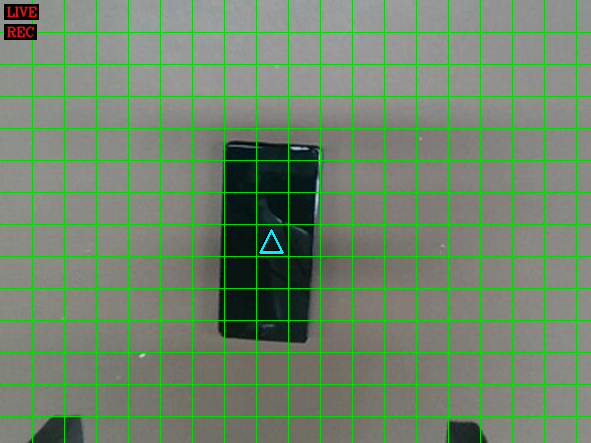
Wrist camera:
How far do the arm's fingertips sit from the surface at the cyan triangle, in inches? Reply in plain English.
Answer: Roughly 12.1in.
